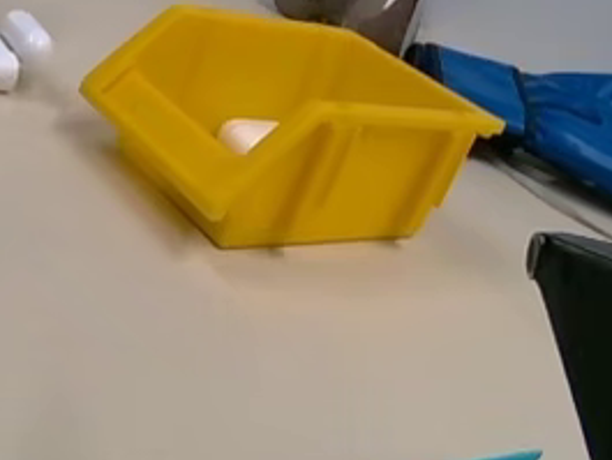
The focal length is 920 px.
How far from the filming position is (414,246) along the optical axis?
20.83 inches

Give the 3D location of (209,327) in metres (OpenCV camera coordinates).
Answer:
(-0.038, 0.038, 0.368)

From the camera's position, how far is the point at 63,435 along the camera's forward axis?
0.276 metres

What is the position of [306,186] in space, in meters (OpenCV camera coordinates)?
(0.000, -0.021, 0.423)

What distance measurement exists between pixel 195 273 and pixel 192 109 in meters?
0.134

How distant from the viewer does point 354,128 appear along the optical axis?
1.374 ft

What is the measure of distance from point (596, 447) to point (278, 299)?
1.049 ft

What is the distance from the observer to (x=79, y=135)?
47.6cm

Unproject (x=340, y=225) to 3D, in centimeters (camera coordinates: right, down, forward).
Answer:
(1.7, -0.3, 47.2)

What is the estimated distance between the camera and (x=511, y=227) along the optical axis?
24.64 inches

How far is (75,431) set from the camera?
0.922 ft

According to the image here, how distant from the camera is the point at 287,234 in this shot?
0.443 meters

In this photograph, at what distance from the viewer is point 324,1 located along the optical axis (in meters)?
0.902

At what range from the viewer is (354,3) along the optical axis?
2.675ft
